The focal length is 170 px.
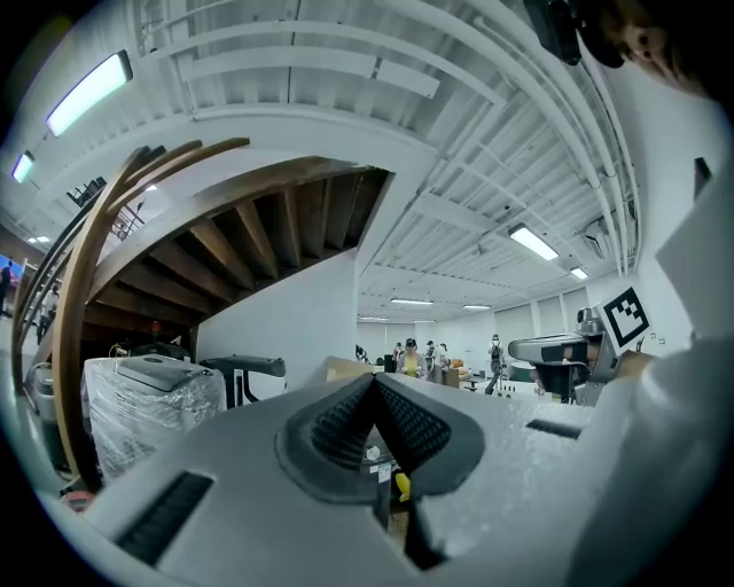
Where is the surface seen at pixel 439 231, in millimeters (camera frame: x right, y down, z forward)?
(858, -742, 2001)

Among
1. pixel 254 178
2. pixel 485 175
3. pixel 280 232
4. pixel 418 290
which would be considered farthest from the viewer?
pixel 418 290

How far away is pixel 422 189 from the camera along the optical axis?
1153 mm

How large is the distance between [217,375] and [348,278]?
1.671 meters

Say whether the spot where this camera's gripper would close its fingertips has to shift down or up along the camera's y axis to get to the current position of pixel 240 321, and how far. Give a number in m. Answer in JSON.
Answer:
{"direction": "down", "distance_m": 0.277}

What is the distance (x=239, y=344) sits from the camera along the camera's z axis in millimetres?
1530

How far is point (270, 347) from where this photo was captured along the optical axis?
1.640 metres

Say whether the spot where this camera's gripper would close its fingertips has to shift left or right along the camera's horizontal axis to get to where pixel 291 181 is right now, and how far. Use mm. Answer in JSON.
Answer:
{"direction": "left", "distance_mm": 427}

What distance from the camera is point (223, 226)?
2.781ft

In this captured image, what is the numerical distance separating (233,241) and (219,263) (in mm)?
187

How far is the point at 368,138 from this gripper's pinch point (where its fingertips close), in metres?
1.136

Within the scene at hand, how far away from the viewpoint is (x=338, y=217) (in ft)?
4.939

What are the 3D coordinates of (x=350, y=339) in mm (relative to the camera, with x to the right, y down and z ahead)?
(-239, 584, 1993)

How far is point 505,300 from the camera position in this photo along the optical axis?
15.704ft

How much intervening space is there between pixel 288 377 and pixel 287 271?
1.172m

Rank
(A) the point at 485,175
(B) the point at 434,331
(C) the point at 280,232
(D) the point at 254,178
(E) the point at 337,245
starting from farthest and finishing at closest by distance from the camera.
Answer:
(B) the point at 434,331
(E) the point at 337,245
(C) the point at 280,232
(A) the point at 485,175
(D) the point at 254,178

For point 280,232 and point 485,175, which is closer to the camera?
point 485,175

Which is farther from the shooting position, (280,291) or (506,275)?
(506,275)

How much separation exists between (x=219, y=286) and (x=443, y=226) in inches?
95.61

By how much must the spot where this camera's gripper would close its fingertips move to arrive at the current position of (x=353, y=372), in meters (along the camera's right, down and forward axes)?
(-0.152, 0.648, 1.294)

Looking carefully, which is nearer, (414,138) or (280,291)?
(414,138)

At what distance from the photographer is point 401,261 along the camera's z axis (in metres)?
2.856

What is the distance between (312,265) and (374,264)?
1231 millimetres

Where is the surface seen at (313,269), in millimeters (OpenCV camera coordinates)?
(-670, -245, 1972)

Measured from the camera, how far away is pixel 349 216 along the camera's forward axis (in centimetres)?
149.2

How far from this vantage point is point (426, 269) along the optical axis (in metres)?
3.083

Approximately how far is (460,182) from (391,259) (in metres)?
1.625
